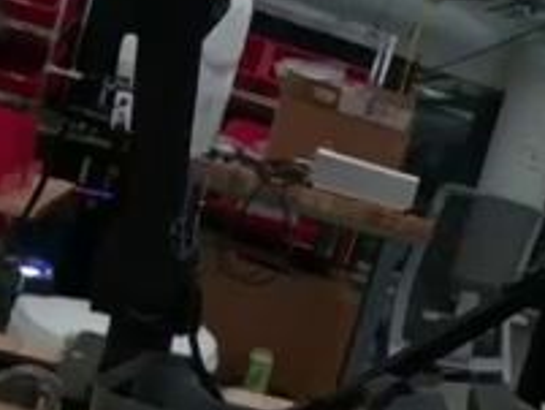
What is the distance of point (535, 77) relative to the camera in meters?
4.847

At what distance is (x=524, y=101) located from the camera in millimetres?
4857

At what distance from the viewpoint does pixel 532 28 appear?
191.27 inches

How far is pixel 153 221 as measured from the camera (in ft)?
2.212

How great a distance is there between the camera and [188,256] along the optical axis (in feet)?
2.285

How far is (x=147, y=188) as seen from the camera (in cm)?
66.6
